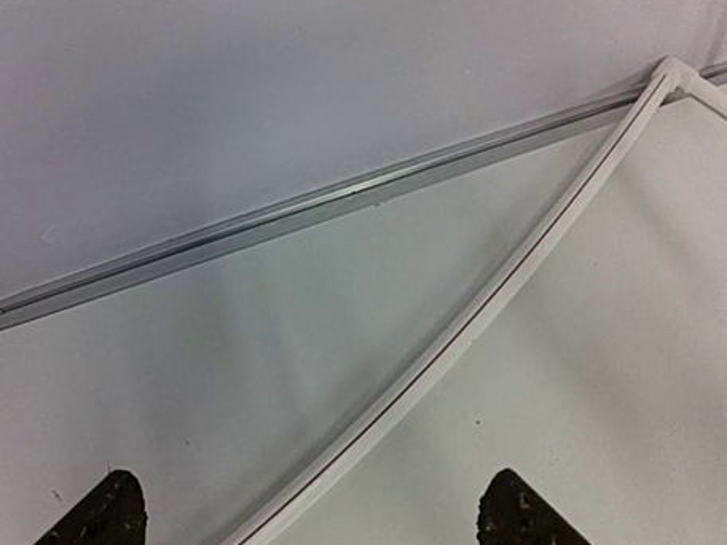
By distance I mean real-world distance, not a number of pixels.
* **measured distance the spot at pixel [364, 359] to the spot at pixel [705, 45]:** 60.6 centimeters.
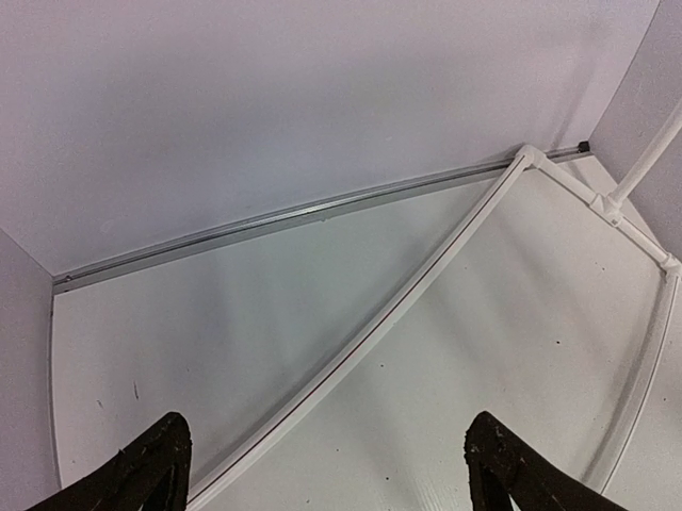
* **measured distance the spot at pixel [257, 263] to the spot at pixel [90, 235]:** 27.8 centimeters.
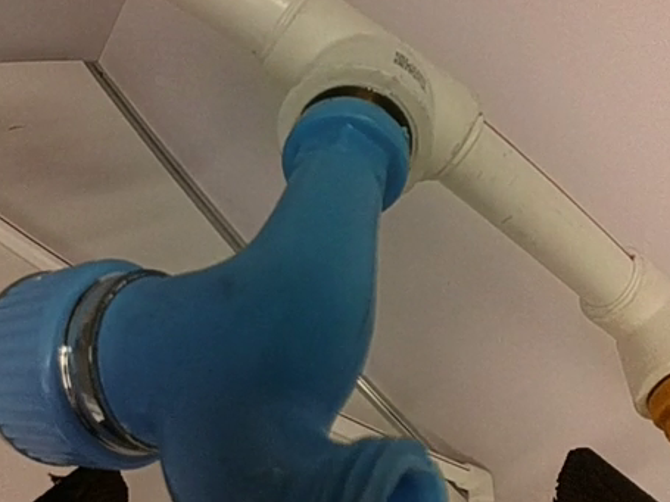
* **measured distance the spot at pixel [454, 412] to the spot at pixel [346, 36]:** 58.6 centimeters.
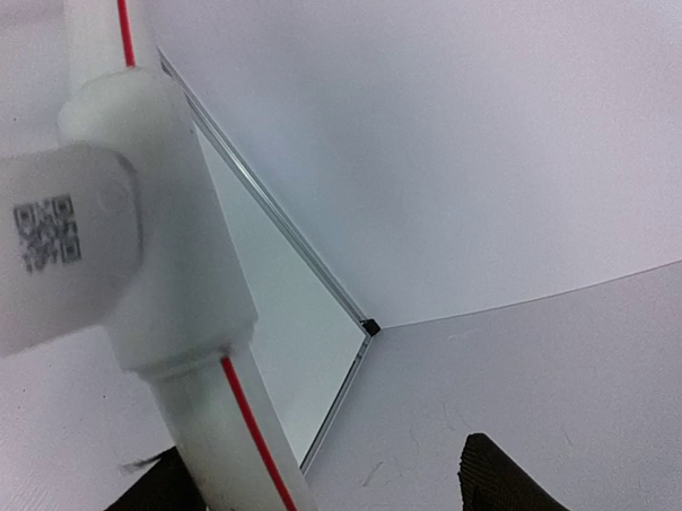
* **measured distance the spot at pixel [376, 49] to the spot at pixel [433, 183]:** 19.9 centimeters.
